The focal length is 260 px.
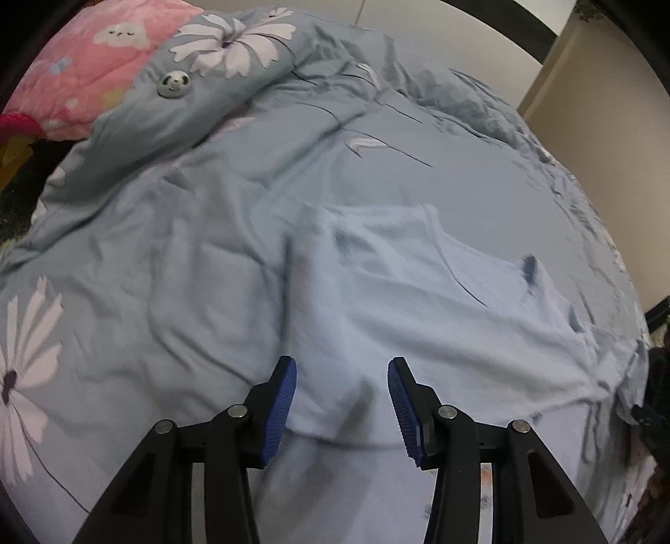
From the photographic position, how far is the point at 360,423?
144 millimetres

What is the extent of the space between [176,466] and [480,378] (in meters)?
0.206

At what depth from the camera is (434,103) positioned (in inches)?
17.72

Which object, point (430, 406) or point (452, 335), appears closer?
point (430, 406)

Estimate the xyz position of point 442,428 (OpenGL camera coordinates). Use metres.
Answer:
(0.033, -0.044, -0.068)

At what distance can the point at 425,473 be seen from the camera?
0.134m

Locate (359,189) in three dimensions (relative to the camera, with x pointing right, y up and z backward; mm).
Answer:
(21, 98, -244)

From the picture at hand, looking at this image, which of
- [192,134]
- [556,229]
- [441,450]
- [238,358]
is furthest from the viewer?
[556,229]

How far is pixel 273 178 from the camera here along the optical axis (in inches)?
8.20

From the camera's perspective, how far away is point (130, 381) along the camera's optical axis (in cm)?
12.0

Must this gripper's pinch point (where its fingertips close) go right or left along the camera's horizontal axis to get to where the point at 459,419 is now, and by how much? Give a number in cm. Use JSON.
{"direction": "right", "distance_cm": 3.9}

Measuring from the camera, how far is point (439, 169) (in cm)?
31.2

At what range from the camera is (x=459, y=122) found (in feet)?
1.515

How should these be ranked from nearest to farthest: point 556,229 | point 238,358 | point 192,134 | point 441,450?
point 441,450
point 238,358
point 192,134
point 556,229

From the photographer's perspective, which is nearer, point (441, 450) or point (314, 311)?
point (441, 450)

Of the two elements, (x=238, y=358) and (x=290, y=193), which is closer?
(x=238, y=358)

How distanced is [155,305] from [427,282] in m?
0.212

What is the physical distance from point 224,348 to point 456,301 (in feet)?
0.609

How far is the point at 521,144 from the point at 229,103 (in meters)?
0.686

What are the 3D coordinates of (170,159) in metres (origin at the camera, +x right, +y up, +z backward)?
(-0.173, 0.134, -0.201)

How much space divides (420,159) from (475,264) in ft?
0.557

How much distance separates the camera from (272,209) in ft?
0.645

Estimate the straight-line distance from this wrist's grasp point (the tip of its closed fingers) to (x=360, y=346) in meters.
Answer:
0.040

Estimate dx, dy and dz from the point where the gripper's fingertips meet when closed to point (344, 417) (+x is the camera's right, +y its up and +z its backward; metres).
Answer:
(0.004, -0.044, -0.012)

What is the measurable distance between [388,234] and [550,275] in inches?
10.77

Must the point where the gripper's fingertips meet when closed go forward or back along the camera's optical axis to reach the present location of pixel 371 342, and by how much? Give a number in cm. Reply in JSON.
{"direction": "forward", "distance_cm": 4.1}

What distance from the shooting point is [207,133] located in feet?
0.697
